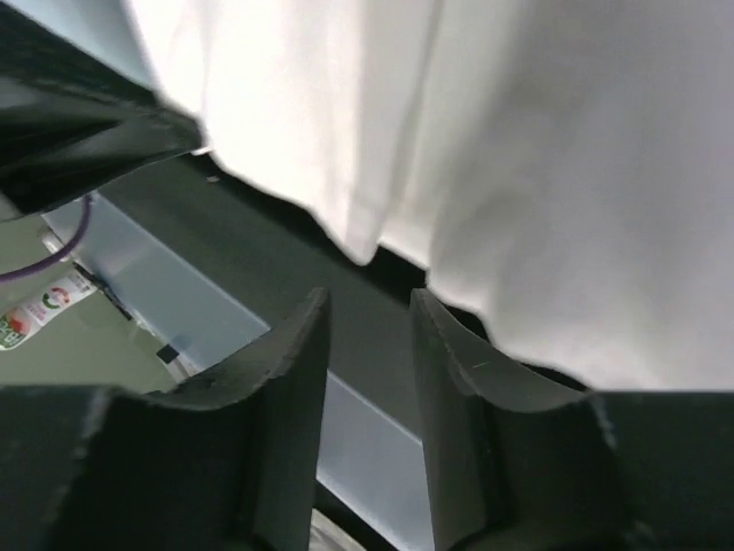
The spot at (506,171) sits 125 millimeters from the camera.
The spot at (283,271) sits 257 millimeters from the camera.
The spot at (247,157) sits 206 millimeters from the camera.
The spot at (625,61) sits 93 millimeters from the camera.
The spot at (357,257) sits 194 millimeters from the camera.
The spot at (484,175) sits 131 millimeters from the camera.
